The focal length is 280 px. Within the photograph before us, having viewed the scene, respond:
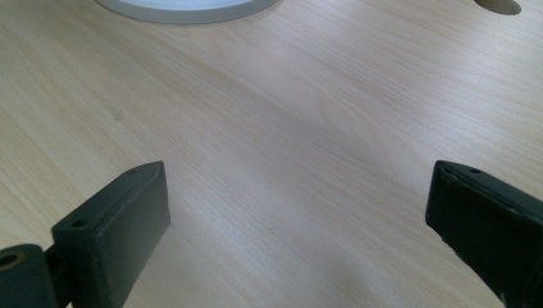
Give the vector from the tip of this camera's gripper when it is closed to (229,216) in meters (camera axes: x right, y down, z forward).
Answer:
(-0.030, 0.025, 0.030)

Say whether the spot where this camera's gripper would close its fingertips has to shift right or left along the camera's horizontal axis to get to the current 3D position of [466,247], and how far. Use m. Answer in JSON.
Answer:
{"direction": "right", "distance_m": 0.047}

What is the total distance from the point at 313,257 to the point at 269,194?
3.9cm

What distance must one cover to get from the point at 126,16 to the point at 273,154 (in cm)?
18.3

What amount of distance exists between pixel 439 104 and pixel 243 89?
14.2cm

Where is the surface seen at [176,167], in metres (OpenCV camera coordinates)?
(-0.053, 0.008, 0.155)

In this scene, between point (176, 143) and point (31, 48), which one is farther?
point (31, 48)

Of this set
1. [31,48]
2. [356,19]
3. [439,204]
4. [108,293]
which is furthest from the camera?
[356,19]

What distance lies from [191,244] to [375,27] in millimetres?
241

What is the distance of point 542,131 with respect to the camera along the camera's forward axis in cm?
19.3

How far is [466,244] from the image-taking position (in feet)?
0.259

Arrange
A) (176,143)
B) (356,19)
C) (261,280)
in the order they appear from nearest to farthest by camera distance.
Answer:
(261,280) < (176,143) < (356,19)

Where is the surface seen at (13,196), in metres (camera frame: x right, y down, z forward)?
(-0.129, 0.022, 0.139)

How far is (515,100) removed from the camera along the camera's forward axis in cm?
21.0

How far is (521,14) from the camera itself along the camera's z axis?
29.0 cm

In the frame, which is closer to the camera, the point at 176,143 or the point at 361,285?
the point at 361,285

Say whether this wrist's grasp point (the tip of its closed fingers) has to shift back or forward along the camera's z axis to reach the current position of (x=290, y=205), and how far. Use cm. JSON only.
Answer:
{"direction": "forward", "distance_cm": 3.5}

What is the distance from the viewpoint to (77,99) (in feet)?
0.584

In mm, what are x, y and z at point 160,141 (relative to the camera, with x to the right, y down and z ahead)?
(-65, -7, 164)

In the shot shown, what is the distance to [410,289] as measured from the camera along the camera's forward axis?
129mm

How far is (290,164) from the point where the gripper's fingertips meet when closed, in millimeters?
50

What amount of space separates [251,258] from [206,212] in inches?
1.28

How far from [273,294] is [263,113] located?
10.7 centimetres

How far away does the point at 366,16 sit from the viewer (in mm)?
265

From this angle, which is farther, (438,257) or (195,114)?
(195,114)

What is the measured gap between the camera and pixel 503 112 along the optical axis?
20.2 cm

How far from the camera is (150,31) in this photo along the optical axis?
0.736 feet
